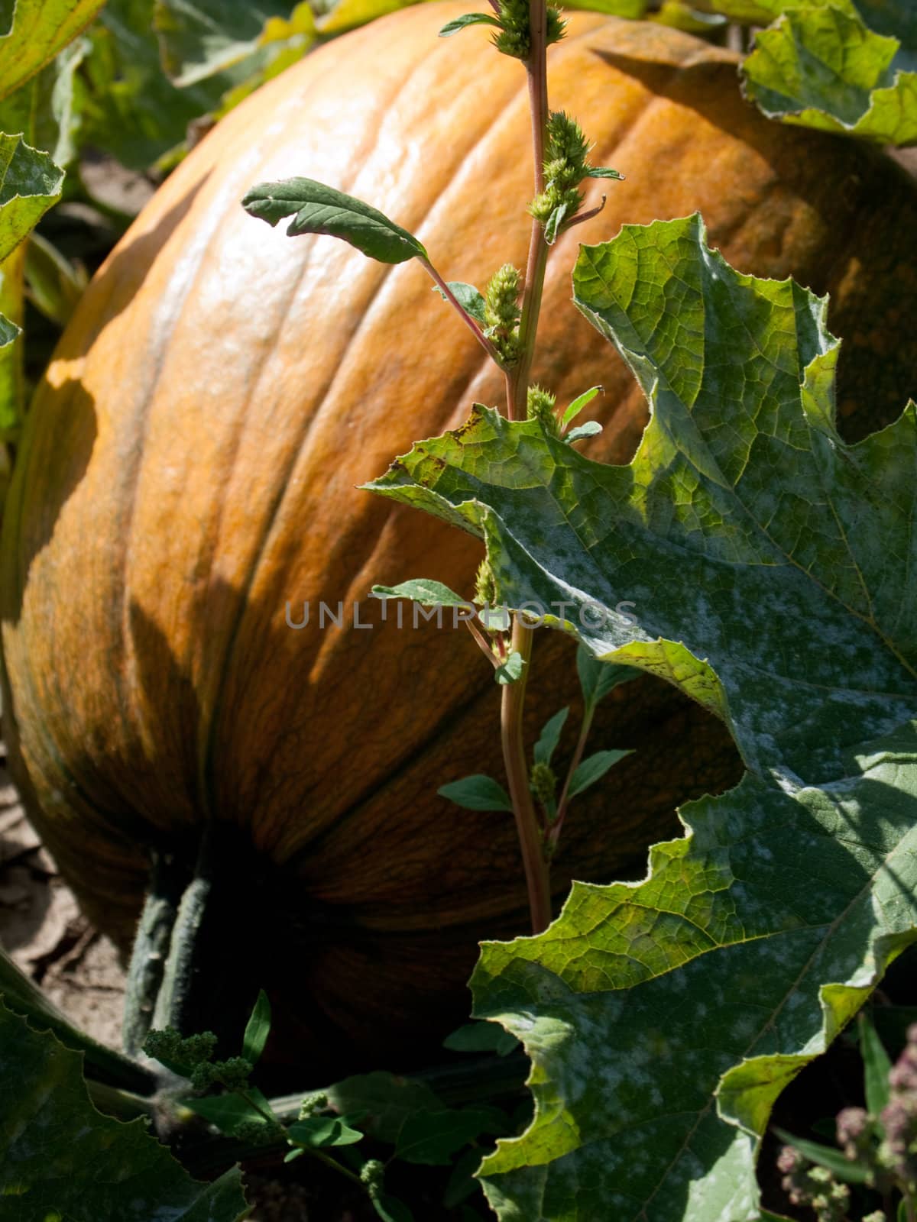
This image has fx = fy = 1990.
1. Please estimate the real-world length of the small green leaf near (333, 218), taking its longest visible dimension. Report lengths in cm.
5.4 cm.
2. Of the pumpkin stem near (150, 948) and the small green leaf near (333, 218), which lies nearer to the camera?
The small green leaf.
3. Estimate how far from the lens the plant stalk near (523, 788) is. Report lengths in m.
0.624 m.
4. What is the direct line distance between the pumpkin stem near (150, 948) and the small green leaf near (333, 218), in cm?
29.1 cm.
